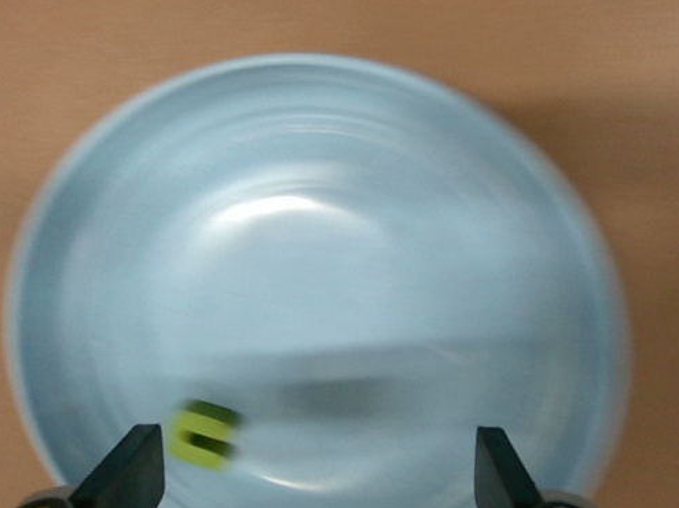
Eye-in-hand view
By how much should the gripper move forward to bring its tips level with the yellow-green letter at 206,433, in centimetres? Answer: It's 3.1 centimetres.
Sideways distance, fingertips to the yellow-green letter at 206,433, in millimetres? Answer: 43 millimetres left to line up with the yellow-green letter at 206,433.
